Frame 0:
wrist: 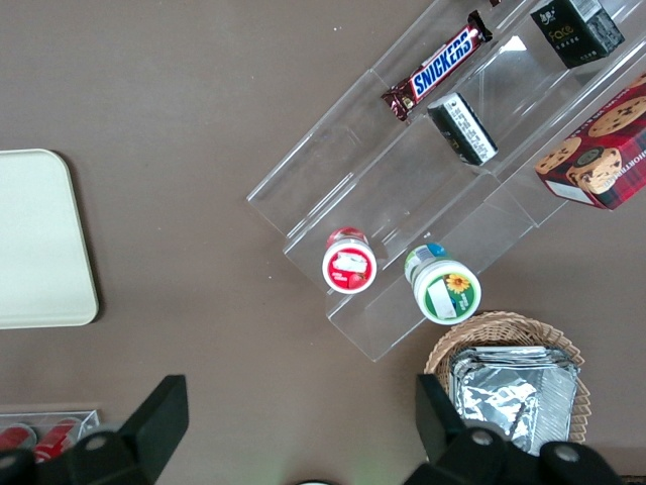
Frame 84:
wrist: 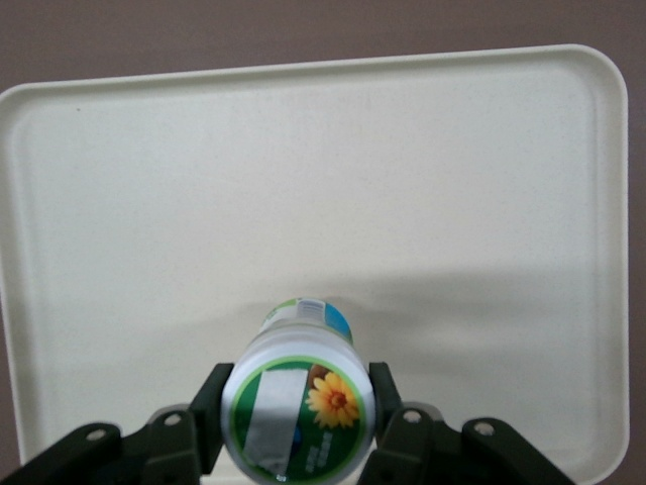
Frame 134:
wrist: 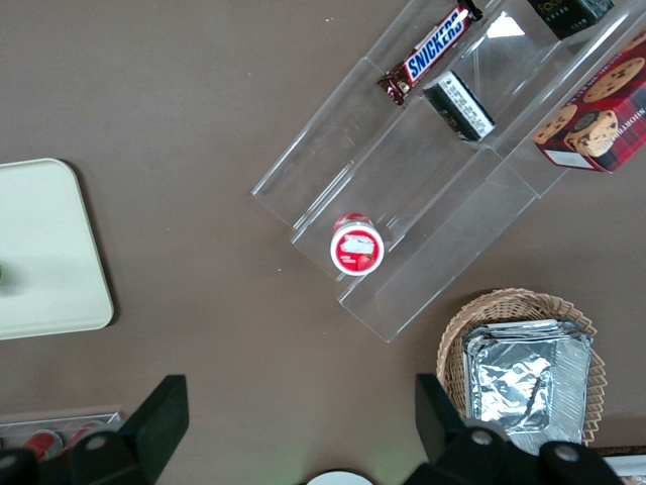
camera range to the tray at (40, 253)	58.9 cm.
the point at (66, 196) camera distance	56.5 cm.
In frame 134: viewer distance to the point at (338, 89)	52.2 cm.
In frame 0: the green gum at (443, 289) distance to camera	33.0 cm.
